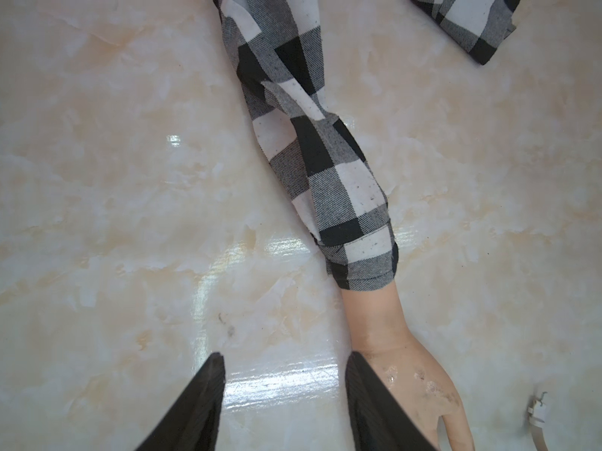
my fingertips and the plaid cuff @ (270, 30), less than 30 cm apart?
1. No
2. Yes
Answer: 2
